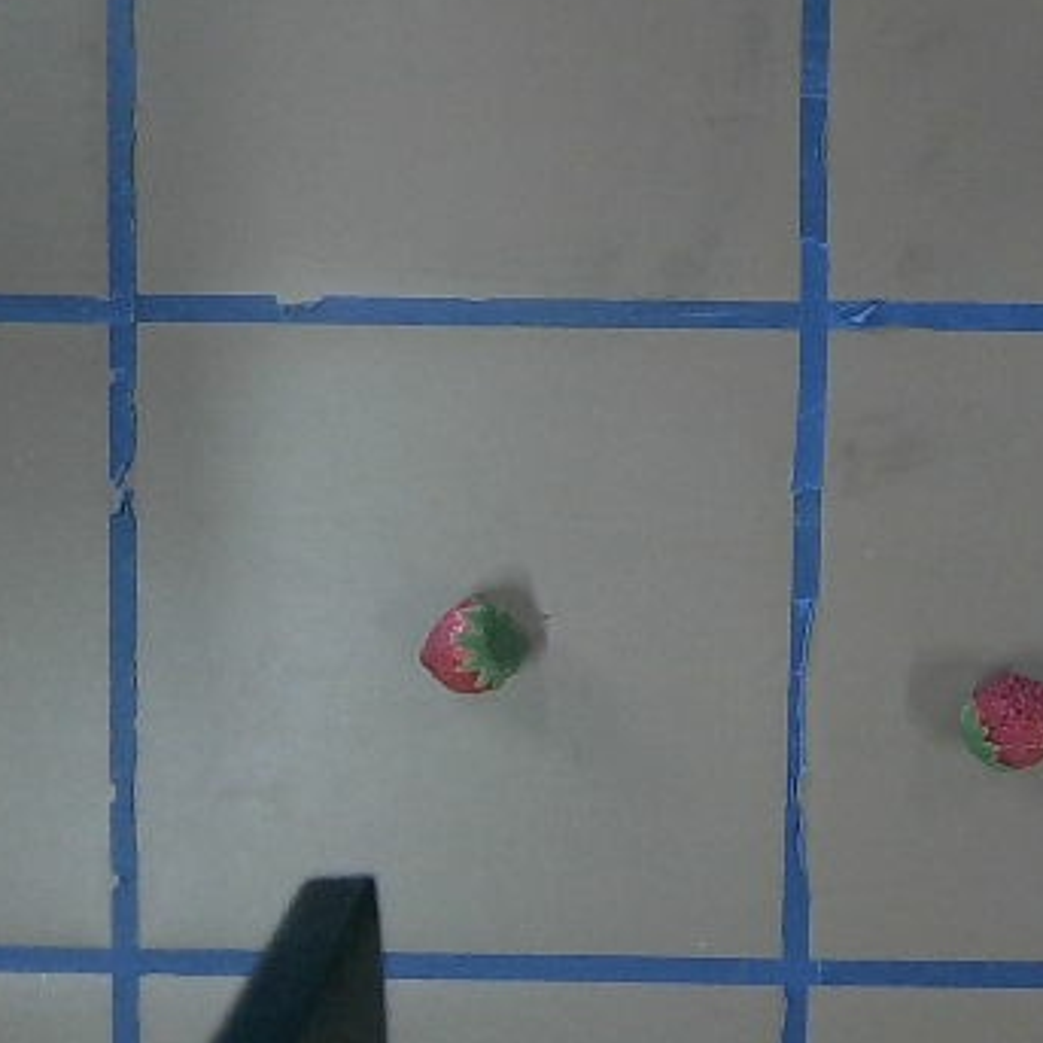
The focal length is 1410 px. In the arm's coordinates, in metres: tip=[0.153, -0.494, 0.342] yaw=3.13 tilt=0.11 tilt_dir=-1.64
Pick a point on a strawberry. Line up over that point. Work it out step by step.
Strawberry: pixel (1017, 716)
Spot straight below the gripper: (734, 560)
Gap right in the picture ≈ 0.095 m
Gap up in the picture ≈ -0.051 m
Picture right, in the arm's axes = (cos(yaw), sin(yaw)) = (cos(3.13), sin(3.13)) = (-1.000, 0.012)
Picture up, in the arm's axes = (-sin(yaw), cos(yaw)) = (-0.012, -1.000)
Move = gap right × picture right + gap up × picture up = 0.095 × (-1.000, 0.012) + (-0.051) × (-0.012, -1.000) = (-0.094, 0.052) m
Goal = tip + move = (0.153, -0.494) + (-0.094, 0.052) = (0.059, -0.442) m
Length of the move = √((-0.094)² + 0.052²) = 0.107 m
Lined up already (within 0.02 m)? 0.107 ≥ 0.02, so no
